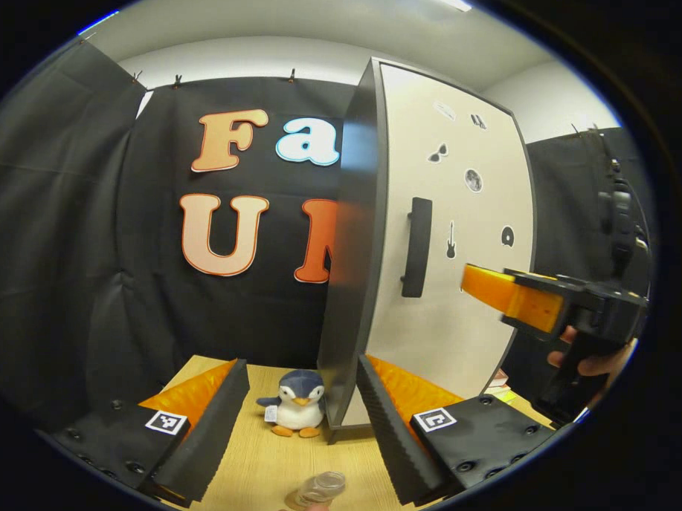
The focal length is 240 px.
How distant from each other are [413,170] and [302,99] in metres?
0.790

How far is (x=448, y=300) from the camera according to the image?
0.353 metres

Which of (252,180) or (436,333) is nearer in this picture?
(436,333)

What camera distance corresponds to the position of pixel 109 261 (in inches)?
20.83

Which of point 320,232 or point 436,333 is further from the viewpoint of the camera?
point 320,232

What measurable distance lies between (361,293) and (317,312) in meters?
0.462

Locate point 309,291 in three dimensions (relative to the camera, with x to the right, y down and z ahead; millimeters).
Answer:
(-104, 136, 773)

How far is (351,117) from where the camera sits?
0.522 m

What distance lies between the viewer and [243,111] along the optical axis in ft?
2.379

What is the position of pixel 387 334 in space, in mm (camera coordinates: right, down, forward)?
(73, 134, 336)

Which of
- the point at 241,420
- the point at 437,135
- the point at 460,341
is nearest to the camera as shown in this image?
the point at 437,135

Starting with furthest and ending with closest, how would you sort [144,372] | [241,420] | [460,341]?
1. [144,372]
2. [241,420]
3. [460,341]

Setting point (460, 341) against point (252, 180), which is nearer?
point (460, 341)

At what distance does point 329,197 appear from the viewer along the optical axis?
0.787 metres

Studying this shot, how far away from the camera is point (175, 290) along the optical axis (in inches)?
27.58

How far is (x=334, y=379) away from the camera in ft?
1.389

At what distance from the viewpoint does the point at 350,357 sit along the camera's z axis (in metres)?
0.357

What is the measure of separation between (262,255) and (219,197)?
0.281 metres

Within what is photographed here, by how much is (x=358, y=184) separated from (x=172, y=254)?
70.2cm

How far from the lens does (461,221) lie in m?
0.344

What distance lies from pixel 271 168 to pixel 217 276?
0.467 m

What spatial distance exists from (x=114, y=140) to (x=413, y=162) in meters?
1.018

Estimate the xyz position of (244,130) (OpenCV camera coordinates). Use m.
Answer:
(-0.344, -0.546, 0.730)
